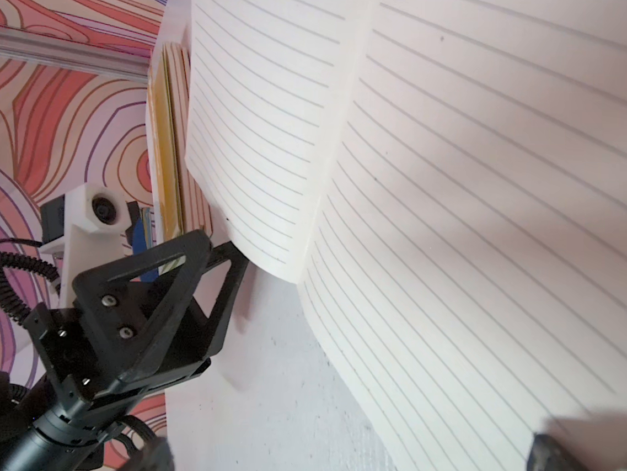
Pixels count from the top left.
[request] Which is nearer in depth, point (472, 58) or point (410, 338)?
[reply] Point (472, 58)
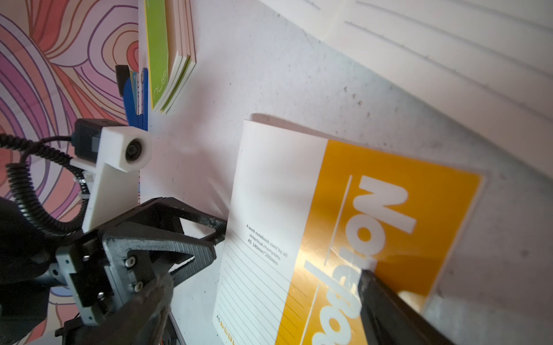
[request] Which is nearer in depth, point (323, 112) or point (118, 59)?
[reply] Point (323, 112)
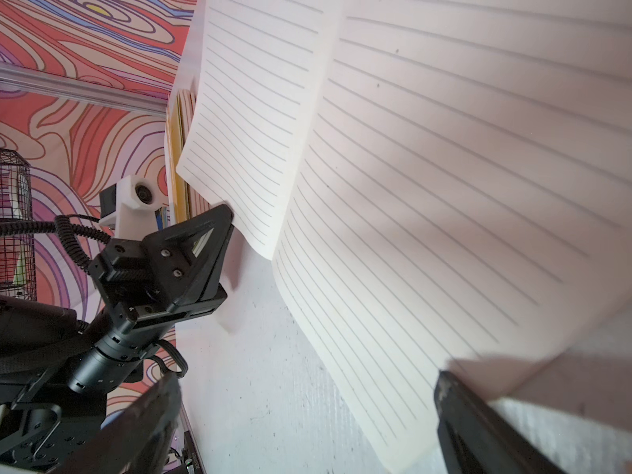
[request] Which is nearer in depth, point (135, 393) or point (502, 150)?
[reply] Point (502, 150)
